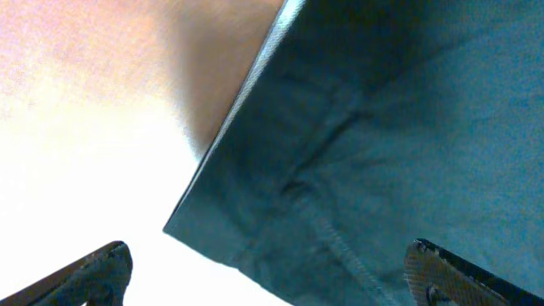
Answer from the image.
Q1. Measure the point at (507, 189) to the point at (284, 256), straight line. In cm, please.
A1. 14.7 centimeters

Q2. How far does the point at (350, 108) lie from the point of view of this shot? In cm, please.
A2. 16.7 centimeters

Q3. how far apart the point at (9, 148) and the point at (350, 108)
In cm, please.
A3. 19.7 centimeters

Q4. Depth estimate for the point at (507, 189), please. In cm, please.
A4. 18.2 centimeters

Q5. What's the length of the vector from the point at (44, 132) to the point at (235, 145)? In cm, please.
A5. 10.8 centimeters

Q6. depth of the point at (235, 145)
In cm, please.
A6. 16.7 centimeters

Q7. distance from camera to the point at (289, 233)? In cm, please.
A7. 17.9 centimeters

